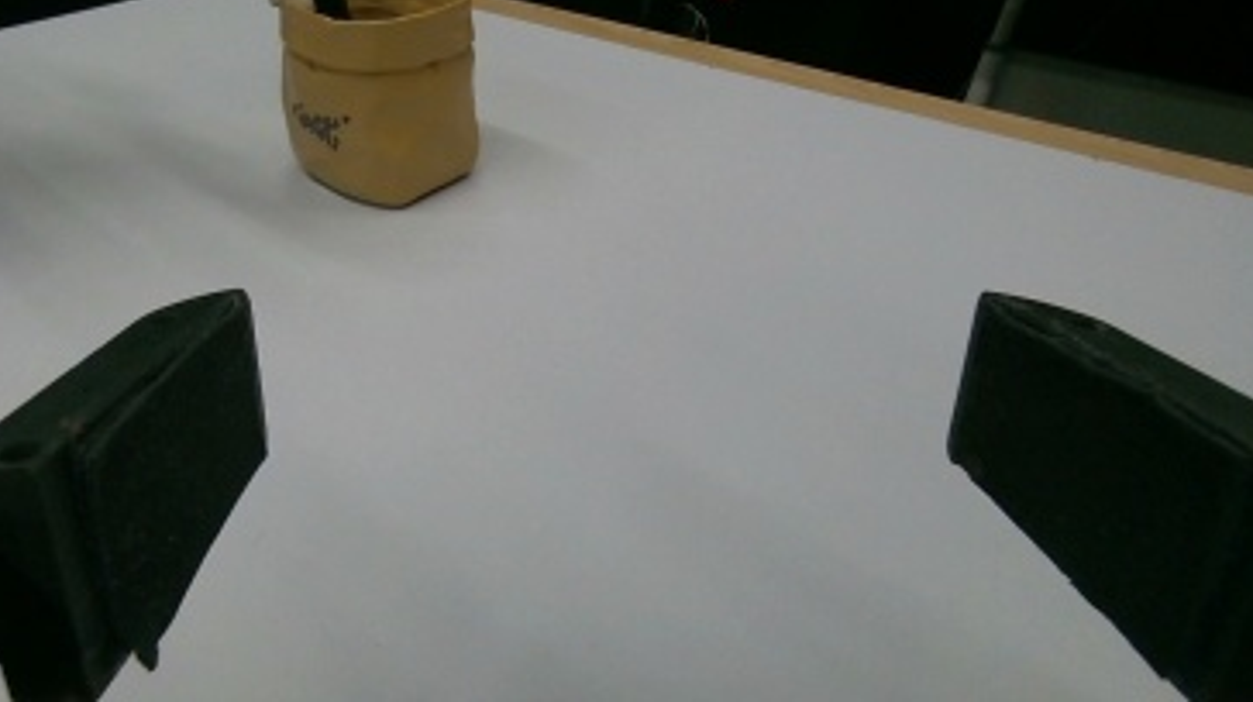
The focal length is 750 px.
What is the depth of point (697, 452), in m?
0.202
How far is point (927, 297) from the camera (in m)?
0.260
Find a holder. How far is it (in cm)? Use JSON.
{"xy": [380, 84], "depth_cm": 27.7}
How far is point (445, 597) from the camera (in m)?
0.167
